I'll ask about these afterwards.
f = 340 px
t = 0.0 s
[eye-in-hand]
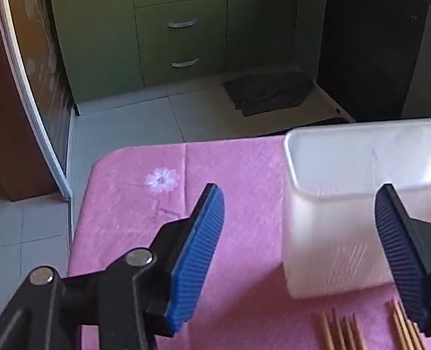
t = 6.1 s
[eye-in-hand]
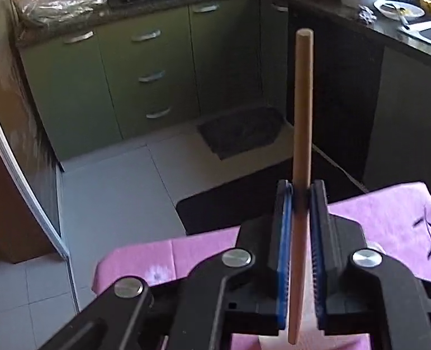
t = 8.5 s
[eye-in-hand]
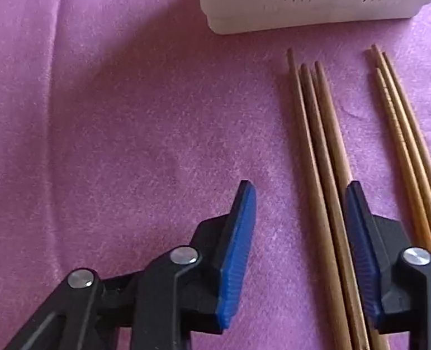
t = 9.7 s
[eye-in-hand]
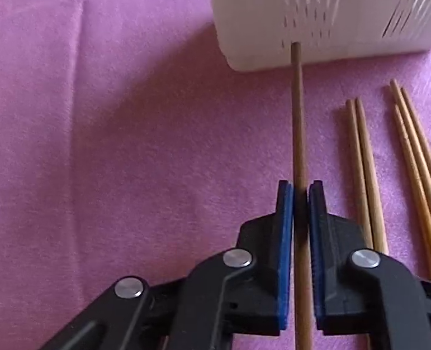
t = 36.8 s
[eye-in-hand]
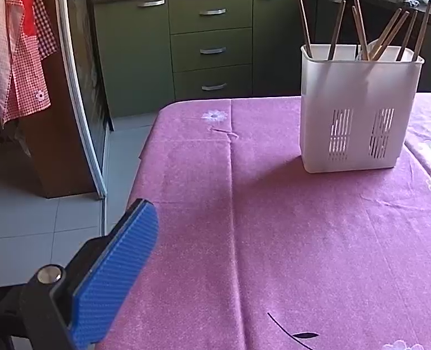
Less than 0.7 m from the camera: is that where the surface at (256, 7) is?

No

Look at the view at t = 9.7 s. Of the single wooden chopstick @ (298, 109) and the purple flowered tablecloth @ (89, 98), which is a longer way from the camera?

purple flowered tablecloth

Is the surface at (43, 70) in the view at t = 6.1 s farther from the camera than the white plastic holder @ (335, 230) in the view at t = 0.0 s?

Yes

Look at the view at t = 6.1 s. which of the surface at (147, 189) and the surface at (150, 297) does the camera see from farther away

surface at (147, 189)

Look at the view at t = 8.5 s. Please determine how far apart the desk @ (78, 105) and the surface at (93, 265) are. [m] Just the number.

0.08

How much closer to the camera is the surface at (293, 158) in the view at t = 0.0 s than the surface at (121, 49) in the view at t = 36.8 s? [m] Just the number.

1.49

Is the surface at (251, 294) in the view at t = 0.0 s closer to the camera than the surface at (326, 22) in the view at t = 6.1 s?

Yes

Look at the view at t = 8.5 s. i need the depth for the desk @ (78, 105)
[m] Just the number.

0.17

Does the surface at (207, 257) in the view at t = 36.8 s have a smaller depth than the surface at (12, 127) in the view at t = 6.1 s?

Yes

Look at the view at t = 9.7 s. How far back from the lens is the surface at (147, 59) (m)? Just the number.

0.19

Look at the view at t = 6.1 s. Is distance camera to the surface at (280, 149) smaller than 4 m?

Yes

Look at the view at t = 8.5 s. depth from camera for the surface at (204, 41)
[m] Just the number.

0.17

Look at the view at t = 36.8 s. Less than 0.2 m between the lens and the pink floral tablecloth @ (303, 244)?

No

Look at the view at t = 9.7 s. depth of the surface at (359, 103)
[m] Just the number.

0.17

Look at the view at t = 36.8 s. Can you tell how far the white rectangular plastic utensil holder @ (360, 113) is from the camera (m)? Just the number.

0.38

